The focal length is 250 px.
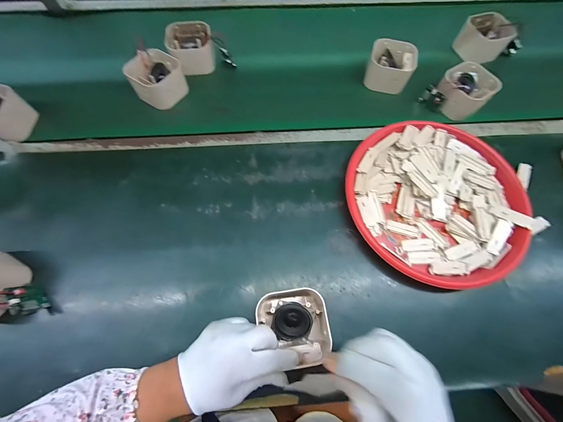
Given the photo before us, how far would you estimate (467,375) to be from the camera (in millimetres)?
346

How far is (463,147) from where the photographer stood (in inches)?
18.02

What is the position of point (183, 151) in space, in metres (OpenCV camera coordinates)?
(-0.183, -0.111, 0.468)

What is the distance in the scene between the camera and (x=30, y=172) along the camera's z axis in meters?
0.433

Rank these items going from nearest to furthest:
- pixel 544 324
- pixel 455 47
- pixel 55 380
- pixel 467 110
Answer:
pixel 55 380
pixel 544 324
pixel 467 110
pixel 455 47

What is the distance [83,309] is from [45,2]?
0.734 metres

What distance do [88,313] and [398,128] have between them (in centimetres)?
58.5

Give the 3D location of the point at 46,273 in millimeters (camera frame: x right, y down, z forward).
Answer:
(-359, 96, 383)

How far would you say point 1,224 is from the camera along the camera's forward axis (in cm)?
40.7

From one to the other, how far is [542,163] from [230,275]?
631 millimetres

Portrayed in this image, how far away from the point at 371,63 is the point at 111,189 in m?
0.557

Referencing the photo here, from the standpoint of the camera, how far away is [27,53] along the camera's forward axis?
61.3cm

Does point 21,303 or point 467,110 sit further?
point 467,110

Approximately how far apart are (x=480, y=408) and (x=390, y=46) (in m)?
1.222

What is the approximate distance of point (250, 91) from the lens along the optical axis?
0.580 meters

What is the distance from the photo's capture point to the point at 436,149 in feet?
1.464

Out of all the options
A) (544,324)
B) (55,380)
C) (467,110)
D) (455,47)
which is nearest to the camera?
(55,380)

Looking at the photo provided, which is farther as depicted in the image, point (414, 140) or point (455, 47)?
point (455, 47)

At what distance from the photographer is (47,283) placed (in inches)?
14.84

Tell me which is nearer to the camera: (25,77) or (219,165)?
(219,165)

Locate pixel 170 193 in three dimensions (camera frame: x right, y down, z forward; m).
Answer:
(-0.193, -0.030, 0.432)

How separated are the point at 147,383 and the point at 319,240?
0.288 meters

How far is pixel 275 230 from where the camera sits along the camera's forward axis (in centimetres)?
41.5
